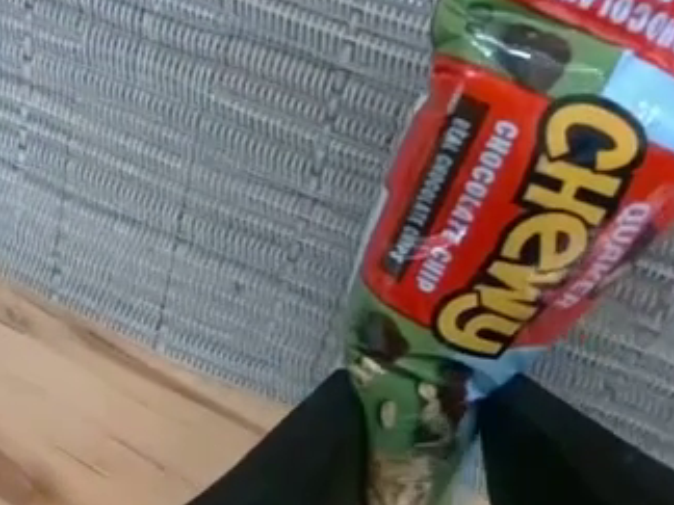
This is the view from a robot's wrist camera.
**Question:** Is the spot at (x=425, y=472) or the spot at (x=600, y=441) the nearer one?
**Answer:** the spot at (x=600, y=441)

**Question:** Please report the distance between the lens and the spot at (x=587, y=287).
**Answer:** 8.0 cm

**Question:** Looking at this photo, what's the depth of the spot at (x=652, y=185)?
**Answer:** 7.2 cm

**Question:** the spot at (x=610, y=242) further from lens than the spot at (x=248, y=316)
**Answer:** no

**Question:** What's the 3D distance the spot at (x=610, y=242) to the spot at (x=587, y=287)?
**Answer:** 0.7 cm

